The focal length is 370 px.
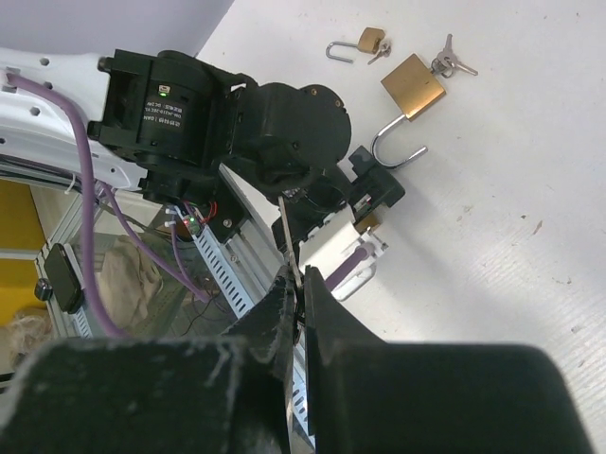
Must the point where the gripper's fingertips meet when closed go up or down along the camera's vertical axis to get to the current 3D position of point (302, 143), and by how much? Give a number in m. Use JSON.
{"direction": "up", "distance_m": 0.074}

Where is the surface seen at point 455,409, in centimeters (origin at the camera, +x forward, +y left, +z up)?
(3.1, -1.3, -1.5)

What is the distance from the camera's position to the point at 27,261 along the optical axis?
2242 mm

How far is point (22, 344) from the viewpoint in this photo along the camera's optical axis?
2139mm

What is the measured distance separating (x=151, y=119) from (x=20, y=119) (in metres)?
0.09

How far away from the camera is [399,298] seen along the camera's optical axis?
422 mm

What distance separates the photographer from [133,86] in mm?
241

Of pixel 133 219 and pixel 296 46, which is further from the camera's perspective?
pixel 133 219

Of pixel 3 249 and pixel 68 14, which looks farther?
pixel 3 249

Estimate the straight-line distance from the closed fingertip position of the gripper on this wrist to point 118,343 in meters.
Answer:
0.12

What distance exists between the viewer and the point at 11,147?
36.9 centimetres

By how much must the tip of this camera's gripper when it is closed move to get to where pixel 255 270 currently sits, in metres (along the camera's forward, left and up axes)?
(0.394, 0.071, -0.043)

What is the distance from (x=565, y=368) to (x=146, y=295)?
2.874ft

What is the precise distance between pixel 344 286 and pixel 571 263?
0.22 metres

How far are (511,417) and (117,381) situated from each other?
0.111 ft

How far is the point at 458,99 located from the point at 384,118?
0.288 ft

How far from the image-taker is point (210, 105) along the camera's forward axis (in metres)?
0.26

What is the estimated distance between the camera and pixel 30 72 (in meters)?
0.24

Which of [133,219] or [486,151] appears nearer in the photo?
[486,151]

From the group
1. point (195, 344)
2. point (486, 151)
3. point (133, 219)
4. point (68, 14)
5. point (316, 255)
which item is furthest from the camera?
point (133, 219)

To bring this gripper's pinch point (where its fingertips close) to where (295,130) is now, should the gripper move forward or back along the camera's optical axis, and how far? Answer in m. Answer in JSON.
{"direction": "forward", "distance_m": 0.089}

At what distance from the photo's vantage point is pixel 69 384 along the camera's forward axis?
32 millimetres

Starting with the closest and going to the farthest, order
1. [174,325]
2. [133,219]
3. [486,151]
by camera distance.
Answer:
1. [486,151]
2. [133,219]
3. [174,325]

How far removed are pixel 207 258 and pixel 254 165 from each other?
0.34 meters

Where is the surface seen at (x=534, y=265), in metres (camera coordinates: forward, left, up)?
(0.356, -0.224, -0.035)

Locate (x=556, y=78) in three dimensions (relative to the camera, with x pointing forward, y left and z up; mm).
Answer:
(367, -254, 152)

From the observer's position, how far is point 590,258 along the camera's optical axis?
1.094 feet
